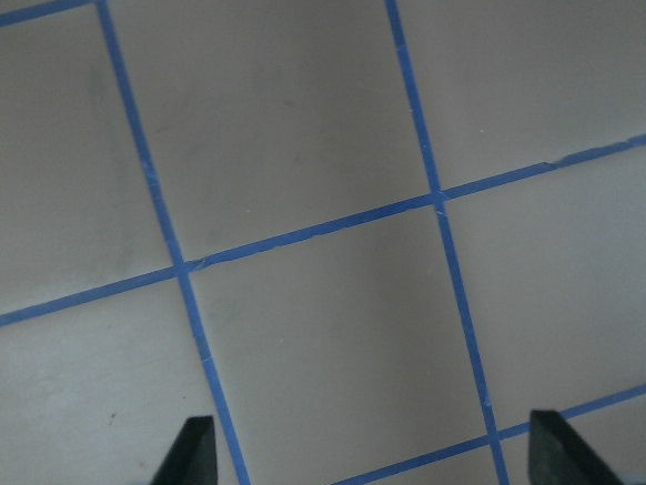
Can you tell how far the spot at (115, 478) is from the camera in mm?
478 mm.
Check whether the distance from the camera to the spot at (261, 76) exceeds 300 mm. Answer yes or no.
Yes.
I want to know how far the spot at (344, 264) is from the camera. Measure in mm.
470 mm.
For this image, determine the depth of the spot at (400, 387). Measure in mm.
491 mm.
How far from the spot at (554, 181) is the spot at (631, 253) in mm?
108 mm.
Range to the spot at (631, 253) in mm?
493 mm.
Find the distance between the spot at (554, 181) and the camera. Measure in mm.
477 mm.
